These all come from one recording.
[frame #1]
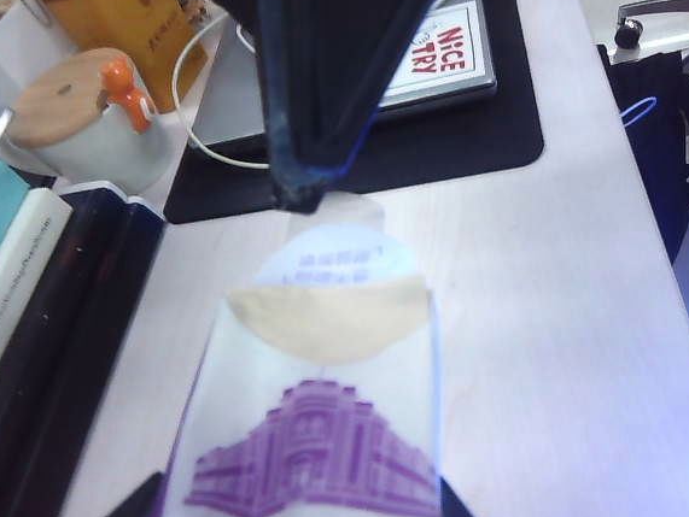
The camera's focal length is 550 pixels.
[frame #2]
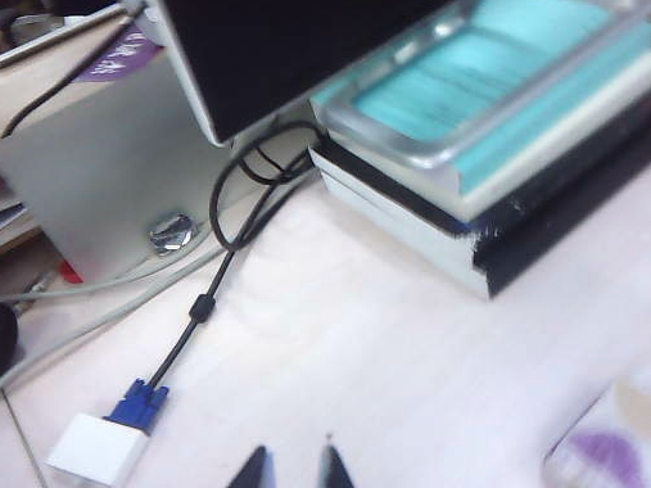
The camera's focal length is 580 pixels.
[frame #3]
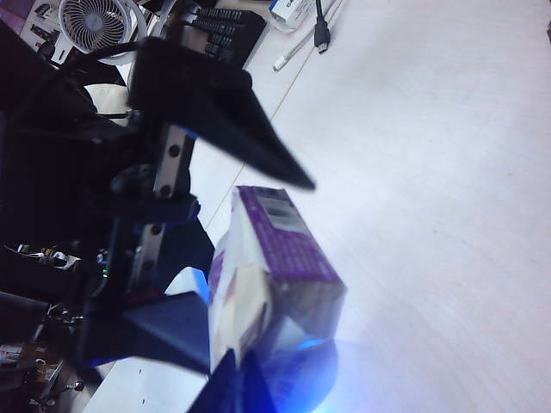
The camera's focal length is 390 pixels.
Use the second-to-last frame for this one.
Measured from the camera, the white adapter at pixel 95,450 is 0.411 m away.
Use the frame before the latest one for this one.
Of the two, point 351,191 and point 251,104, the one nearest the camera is point 251,104.
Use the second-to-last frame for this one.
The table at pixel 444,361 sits 0.413 m from the camera.
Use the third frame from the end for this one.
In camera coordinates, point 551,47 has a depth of 0.389 m.
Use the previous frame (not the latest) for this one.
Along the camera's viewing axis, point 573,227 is 0.469 m out.
